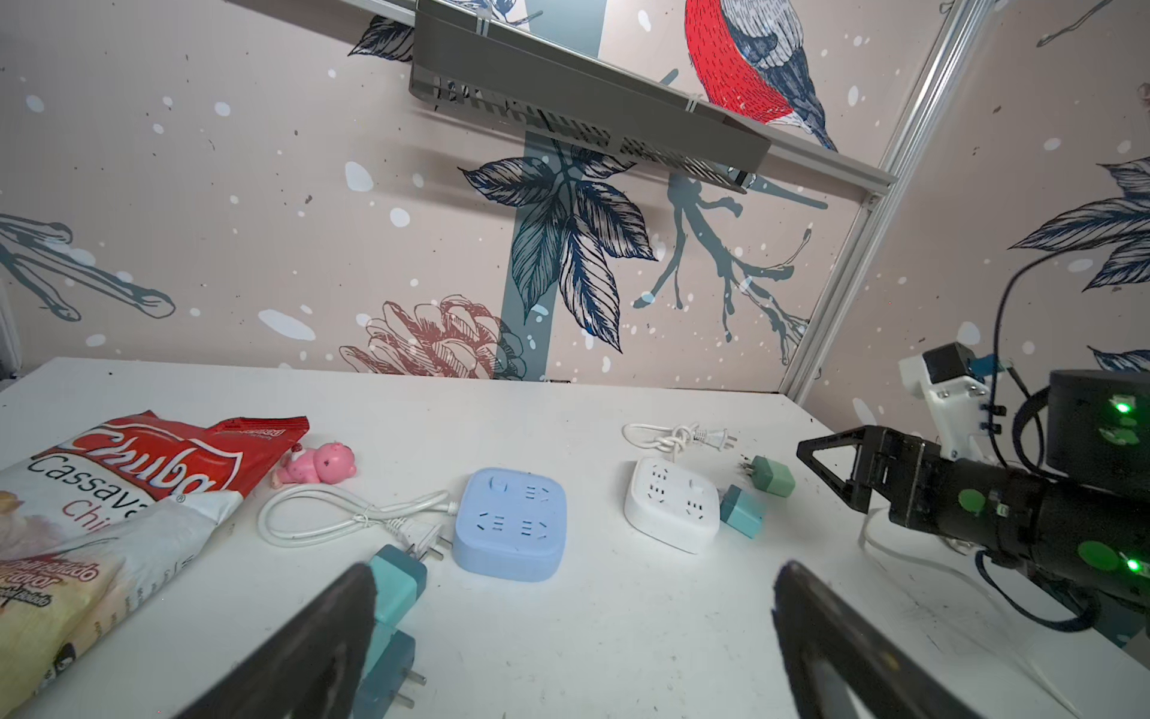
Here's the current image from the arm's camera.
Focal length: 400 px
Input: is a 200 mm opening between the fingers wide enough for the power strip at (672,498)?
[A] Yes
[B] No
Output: [A] Yes
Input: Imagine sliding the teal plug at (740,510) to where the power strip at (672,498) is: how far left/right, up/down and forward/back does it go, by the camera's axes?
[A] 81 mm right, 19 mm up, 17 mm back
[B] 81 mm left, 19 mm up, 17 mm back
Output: [B] 81 mm left, 19 mm up, 17 mm back
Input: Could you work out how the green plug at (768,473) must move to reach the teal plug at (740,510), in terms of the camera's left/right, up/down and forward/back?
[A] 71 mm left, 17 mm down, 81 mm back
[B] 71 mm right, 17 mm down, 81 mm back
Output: [A] 71 mm left, 17 mm down, 81 mm back
